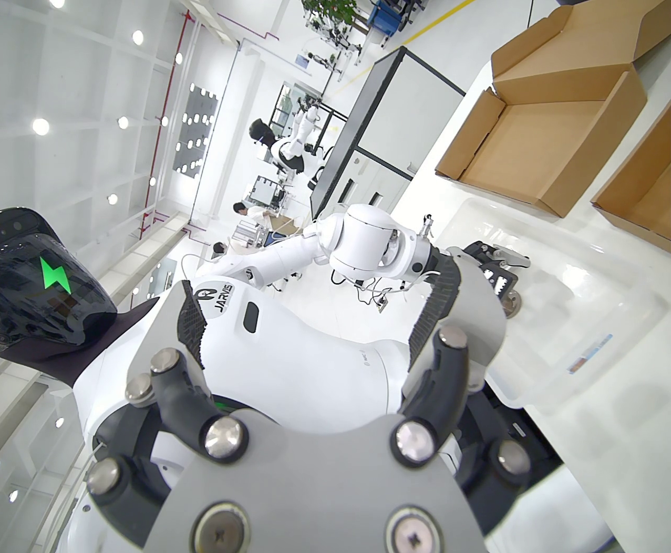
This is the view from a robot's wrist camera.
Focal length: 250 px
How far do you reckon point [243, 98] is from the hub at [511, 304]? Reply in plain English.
It's about 6.3 metres.
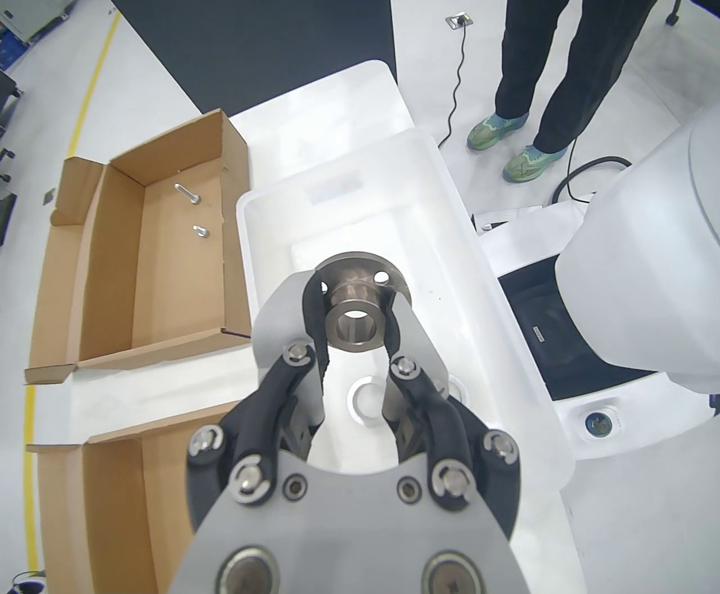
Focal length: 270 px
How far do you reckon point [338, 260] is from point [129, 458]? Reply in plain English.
It's about 0.4 metres.
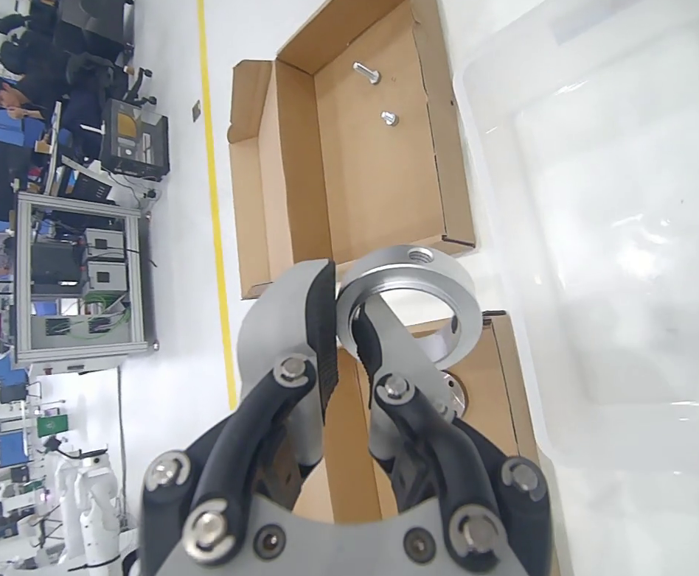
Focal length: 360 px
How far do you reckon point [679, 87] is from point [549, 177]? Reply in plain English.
It's about 0.1 metres.
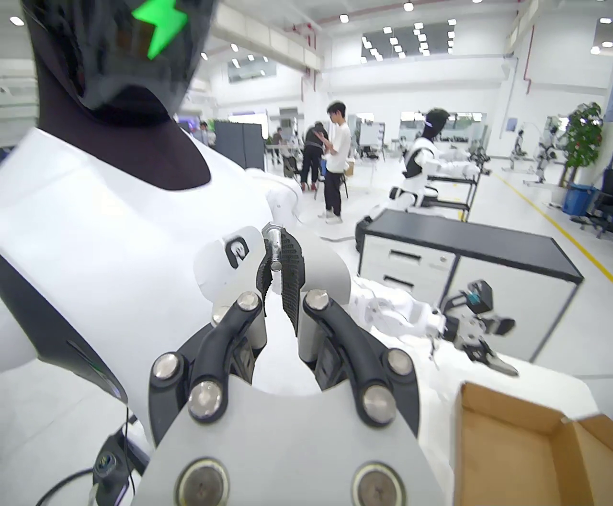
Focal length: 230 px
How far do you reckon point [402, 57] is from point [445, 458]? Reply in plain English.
It's about 7.3 metres.
